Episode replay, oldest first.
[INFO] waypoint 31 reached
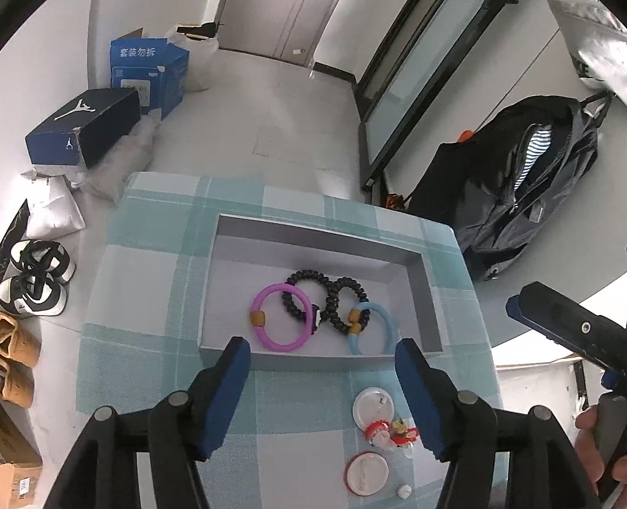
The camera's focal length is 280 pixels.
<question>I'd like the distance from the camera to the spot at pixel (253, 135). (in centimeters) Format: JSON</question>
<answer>{"result_cm": 107.8}</answer>
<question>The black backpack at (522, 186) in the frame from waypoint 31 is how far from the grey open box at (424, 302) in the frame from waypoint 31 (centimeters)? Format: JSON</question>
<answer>{"result_cm": 31.4}</answer>
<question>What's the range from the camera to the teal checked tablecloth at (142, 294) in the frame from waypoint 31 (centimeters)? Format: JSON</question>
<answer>{"result_cm": 19.4}</answer>
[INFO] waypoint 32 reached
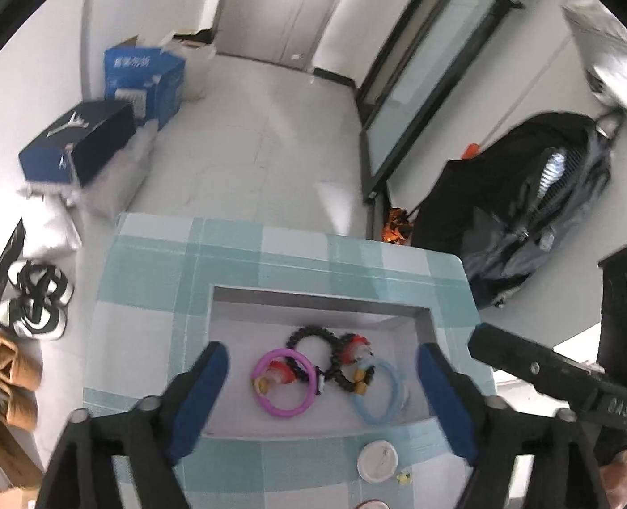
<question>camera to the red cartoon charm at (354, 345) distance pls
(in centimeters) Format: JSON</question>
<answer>{"result_cm": 22.5}</answer>
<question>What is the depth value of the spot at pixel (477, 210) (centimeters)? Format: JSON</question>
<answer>{"result_cm": 37.9}</answer>
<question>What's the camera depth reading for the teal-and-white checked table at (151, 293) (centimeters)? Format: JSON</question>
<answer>{"result_cm": 20.7}</answer>
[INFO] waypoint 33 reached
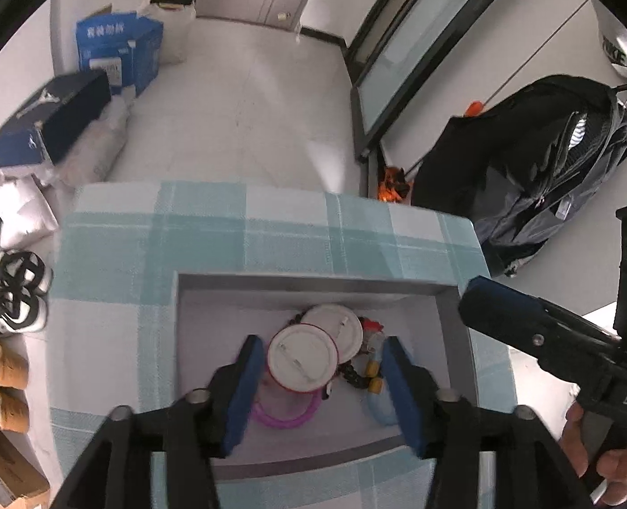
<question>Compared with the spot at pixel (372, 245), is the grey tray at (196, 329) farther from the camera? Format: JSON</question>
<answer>{"result": false}</answer>
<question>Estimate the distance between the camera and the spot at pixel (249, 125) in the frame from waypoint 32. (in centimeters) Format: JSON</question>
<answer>{"result_cm": 115.1}</answer>
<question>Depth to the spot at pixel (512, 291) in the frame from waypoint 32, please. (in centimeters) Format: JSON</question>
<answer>{"result_cm": 38.6}</answer>
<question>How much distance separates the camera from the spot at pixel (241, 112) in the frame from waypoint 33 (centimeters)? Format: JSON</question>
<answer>{"result_cm": 91.5}</answer>
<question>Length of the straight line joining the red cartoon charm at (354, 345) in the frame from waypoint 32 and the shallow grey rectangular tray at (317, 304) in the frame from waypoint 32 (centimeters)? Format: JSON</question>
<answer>{"result_cm": 5.5}</answer>
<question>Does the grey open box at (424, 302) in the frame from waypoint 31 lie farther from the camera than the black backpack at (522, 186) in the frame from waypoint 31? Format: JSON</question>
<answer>{"result": false}</answer>
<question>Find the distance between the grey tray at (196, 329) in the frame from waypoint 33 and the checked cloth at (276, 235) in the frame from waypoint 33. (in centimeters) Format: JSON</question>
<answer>{"result_cm": 9.4}</answer>
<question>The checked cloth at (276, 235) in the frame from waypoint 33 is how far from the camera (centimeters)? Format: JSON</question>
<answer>{"result_cm": 21.4}</answer>
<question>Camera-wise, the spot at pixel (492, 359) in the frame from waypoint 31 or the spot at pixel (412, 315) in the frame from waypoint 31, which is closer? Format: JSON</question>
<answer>{"result": "spot at pixel (412, 315) in the frame from waypoint 31"}</answer>
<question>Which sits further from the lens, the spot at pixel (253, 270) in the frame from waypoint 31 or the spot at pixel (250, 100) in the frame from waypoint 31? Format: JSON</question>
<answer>{"result": "spot at pixel (250, 100) in the frame from waypoint 31"}</answer>
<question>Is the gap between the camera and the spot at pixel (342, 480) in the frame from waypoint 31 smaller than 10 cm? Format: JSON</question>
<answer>{"result": false}</answer>
